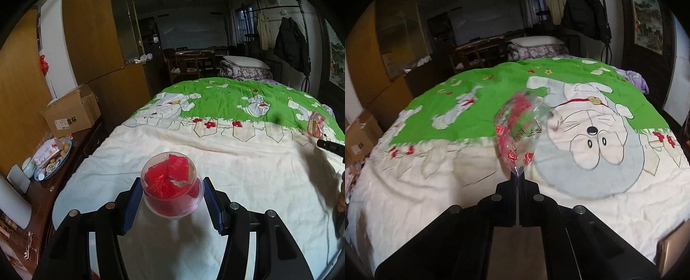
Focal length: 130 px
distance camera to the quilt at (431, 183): 5.7 inches
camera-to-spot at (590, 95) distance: 9.3 inches
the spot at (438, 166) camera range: 6.4 inches
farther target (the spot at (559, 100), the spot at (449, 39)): The spot at (449, 39)
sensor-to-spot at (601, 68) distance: 13.5 inches
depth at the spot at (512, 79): 13.0 inches
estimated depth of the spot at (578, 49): 61.3 inches
